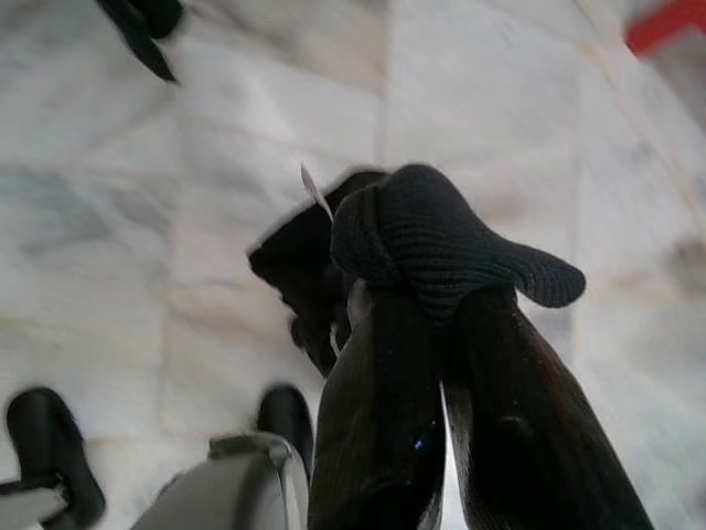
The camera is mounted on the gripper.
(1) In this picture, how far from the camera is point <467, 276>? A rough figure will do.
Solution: I'd say 7 cm.
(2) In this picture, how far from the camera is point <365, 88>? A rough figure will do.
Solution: 70 cm or so.
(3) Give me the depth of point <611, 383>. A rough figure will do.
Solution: Around 71 cm.
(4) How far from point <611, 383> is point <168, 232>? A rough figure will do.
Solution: Estimated: 72 cm.
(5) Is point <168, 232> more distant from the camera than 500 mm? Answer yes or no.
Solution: Yes
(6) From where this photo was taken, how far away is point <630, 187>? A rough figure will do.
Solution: 78 cm or so.
